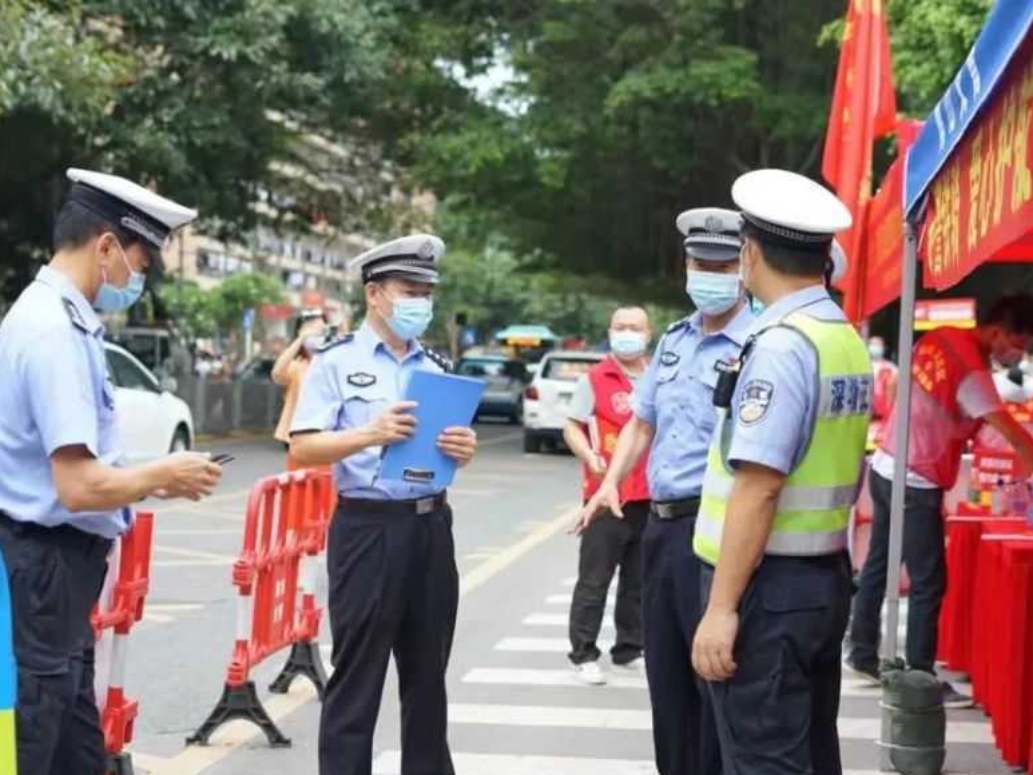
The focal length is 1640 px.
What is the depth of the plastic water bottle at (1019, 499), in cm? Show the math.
Edges: (1023, 476), (1023, 517)
Actual span ≈ 21.2 cm
Span in the image = 517 − 476 = 41 px
Depth = focal length × actual span / span in the image = 1640 × 21.2 / 41 = 848.0 cm
